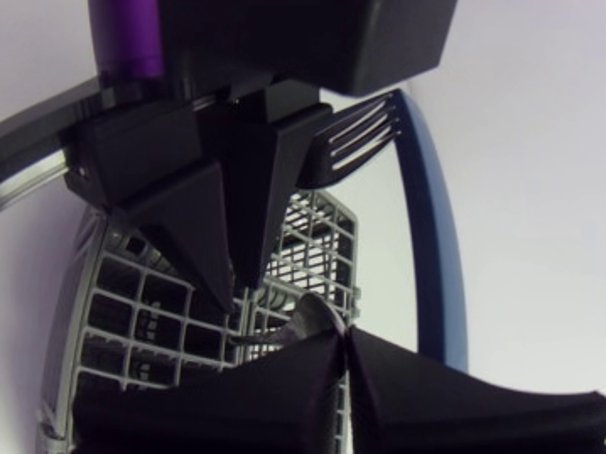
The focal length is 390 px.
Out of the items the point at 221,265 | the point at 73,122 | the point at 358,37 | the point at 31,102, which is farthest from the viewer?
the point at 31,102

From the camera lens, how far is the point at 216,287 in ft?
0.441

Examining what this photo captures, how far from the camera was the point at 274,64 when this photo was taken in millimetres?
67

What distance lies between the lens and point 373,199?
546 millimetres

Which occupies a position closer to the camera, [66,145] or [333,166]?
[66,145]

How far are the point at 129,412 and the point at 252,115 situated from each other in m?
0.104

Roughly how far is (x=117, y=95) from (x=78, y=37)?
0.830 feet

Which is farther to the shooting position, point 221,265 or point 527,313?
point 527,313

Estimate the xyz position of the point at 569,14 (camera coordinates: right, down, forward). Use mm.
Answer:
(517, -439, 544)

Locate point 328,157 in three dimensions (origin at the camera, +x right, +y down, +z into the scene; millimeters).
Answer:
(11, -30, 162)

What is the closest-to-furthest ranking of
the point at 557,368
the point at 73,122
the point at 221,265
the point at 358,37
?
the point at 358,37 → the point at 73,122 → the point at 221,265 → the point at 557,368

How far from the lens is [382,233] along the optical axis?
1.777 ft

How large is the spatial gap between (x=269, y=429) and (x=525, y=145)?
71.6 cm

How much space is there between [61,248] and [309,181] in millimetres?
177

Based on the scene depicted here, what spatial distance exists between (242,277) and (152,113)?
9.8 cm

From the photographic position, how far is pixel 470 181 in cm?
67.2

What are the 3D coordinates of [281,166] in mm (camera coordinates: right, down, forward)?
(-8, -21, 132)

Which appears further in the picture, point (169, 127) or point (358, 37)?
point (169, 127)

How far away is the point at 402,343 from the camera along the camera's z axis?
0.510 metres

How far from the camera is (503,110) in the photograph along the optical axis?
636 millimetres

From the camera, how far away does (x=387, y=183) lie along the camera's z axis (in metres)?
0.591

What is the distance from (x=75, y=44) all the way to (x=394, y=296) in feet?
1.597

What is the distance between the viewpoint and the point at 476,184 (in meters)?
0.663
